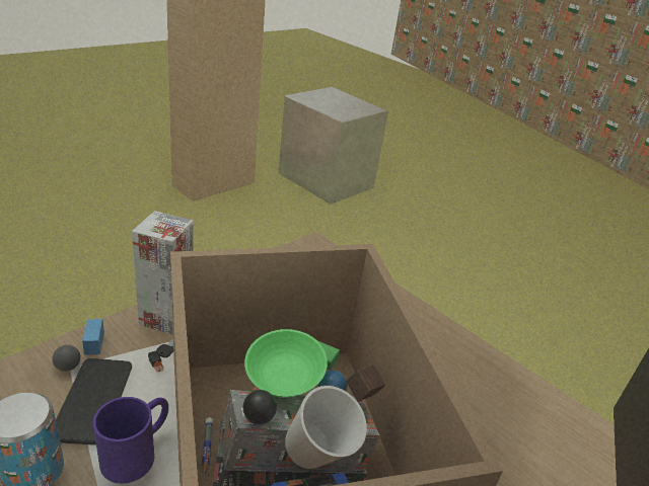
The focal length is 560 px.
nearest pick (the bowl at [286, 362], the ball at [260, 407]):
ball
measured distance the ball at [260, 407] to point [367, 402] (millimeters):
274
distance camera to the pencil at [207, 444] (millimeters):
770
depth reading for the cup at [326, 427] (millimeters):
683
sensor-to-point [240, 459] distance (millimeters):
673
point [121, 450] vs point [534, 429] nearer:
point [121, 450]
